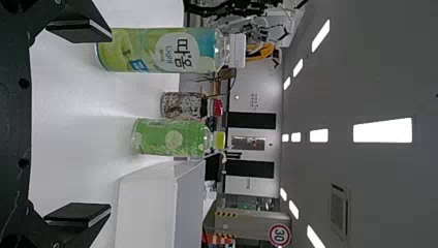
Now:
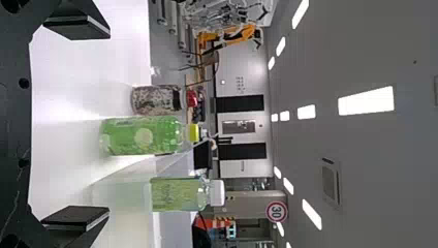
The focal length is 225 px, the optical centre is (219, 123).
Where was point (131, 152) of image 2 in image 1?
[159, 152]
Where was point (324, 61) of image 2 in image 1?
[342, 86]
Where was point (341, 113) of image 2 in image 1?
[355, 140]
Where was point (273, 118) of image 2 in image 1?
[283, 138]
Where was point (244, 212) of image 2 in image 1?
[245, 231]
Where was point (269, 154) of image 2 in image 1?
[276, 174]
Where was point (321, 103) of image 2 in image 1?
[335, 128]
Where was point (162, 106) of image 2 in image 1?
[190, 113]
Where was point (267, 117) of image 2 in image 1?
[277, 136]
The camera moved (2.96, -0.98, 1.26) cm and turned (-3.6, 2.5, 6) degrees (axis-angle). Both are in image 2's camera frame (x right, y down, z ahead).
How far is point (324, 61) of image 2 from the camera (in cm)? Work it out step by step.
In image 1: (342, 86)
Lens distortion: small
With the camera's turn undone = (342, 86) rotated by (3.6, -2.5, -6) degrees = (326, 60)
Shift in x = 326 − 324 = 2 px, too small to triangulate
Depth ≈ 411.0 cm
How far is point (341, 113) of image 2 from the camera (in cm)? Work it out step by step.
In image 1: (355, 140)
Lens distortion: small
With the camera's turn undone = (355, 140) rotated by (3.6, -2.5, -6) degrees = (342, 112)
Shift in x = 342 − 341 = 1 px, too small to triangulate
Depth ≈ 351.2 cm
